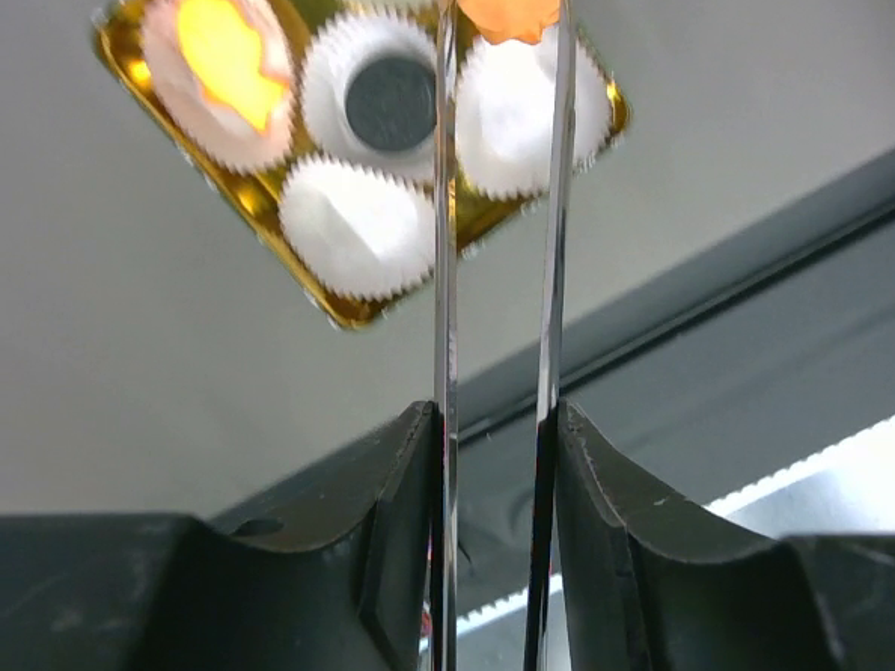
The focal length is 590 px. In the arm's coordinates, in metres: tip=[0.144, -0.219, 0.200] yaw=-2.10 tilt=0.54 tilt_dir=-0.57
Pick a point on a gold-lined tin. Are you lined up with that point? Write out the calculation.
Gold-lined tin: at (303, 3)
Going straight down, the gripper lands at: (488, 261)
Offset right in the picture ≈ -0.082 m
Offset up in the picture ≈ 0.124 m
Picture right, in the arm's axes = (cos(yaw), sin(yaw)) = (cos(-2.10), sin(-2.10)) = (-0.505, -0.863)
Picture up, in the arm's axes = (-sin(yaw), cos(yaw)) = (0.863, -0.505)
Move = offset right * picture right + offset up * picture up = -0.082 * (-0.505, -0.863) + 0.124 * (0.863, -0.505) = (0.148, 0.008) m
Goal = tip + move = (0.144, -0.219) + (0.148, 0.008) = (0.292, -0.211) m
Distance to move = sqrt(0.148^2 + 0.008^2) = 0.148 m
Lined up (within 0.02 m)? 0.148 >= 0.02, so no
